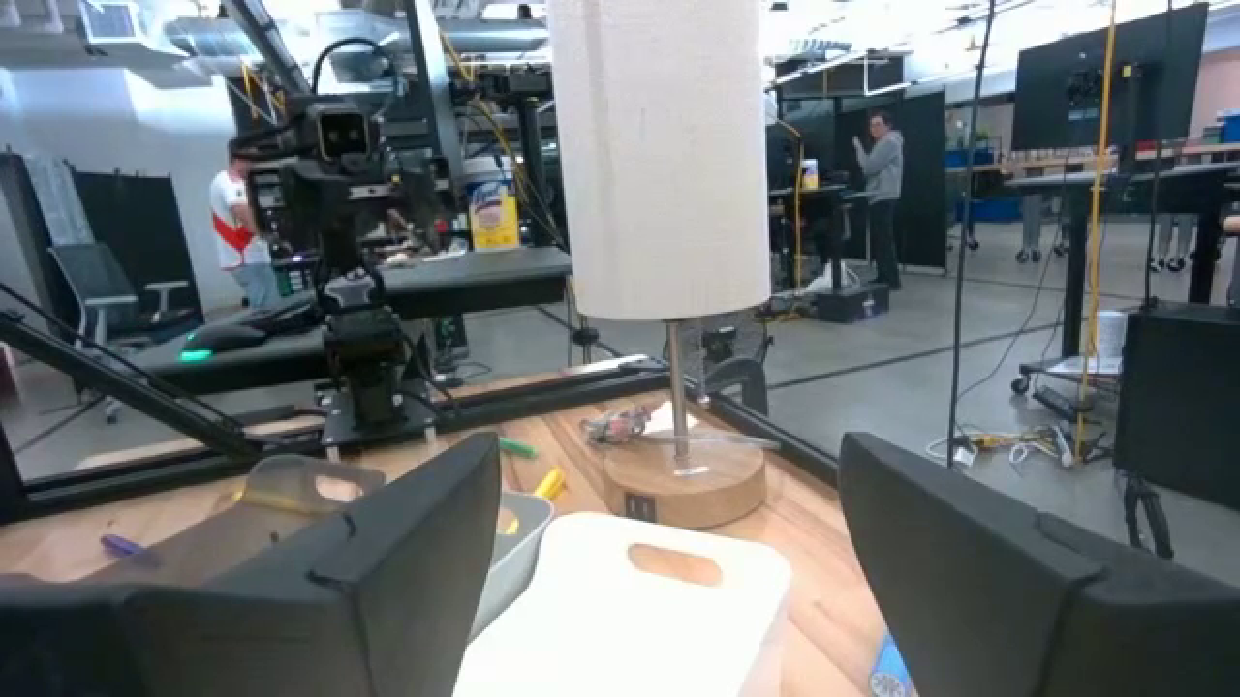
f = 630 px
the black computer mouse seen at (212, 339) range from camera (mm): 1042
